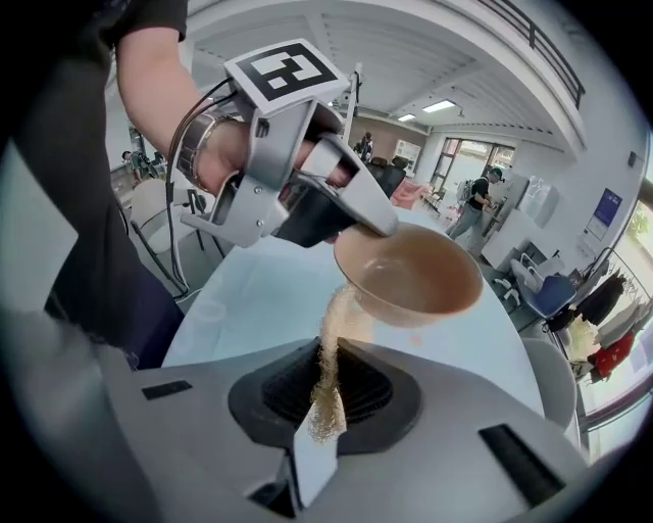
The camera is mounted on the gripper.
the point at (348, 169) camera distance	12.1cm
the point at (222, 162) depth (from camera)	11.3cm
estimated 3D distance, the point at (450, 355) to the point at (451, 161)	624.0cm
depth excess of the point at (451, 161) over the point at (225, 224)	363.1cm
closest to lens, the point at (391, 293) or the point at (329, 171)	the point at (329, 171)
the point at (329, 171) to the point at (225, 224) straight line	9.9cm
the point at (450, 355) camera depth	18.1cm
